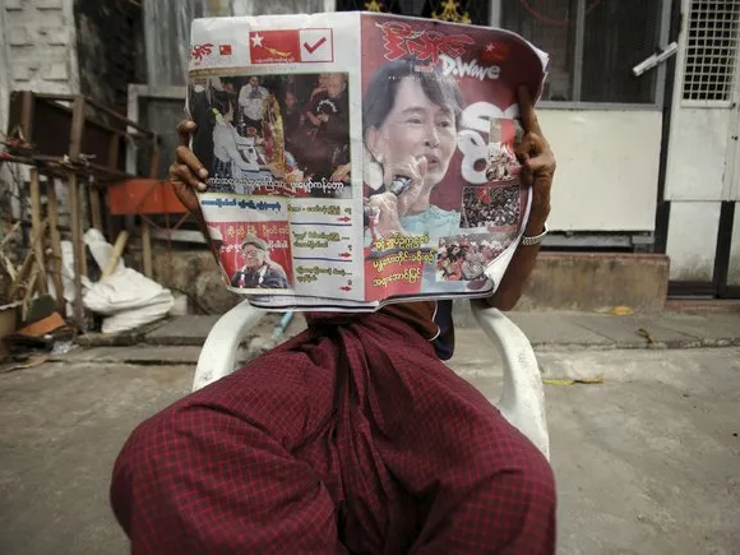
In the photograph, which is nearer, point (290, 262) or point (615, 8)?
point (290, 262)

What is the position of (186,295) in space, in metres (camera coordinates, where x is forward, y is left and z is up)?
(3.62, 1.40, -0.14)

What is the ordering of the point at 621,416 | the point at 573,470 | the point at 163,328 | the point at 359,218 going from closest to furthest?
the point at 359,218
the point at 573,470
the point at 621,416
the point at 163,328

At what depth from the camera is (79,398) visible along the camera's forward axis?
229cm

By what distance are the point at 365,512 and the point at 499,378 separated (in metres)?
1.76

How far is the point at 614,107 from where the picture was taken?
3590mm

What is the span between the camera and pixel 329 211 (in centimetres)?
103

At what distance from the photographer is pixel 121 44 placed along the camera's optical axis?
4.46 m

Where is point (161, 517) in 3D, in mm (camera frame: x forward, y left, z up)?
(722, 318, -365)

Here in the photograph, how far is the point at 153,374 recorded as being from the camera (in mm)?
2604

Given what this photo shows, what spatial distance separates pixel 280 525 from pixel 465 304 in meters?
2.79

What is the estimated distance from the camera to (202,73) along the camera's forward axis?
1.01 meters

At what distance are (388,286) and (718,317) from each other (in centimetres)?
354

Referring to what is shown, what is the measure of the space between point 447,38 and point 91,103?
9.61ft

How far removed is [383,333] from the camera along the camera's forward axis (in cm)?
117

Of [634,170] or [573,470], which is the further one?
[634,170]

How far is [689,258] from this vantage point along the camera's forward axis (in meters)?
3.79

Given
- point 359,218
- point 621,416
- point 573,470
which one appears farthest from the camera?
point 621,416

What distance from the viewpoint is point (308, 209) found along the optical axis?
1.04 metres

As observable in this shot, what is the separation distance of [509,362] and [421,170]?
498 mm

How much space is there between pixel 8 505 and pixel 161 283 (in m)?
2.28

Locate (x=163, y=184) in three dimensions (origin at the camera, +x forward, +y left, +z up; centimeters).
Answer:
(337, 147, 66)

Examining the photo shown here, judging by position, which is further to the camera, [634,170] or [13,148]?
[634,170]
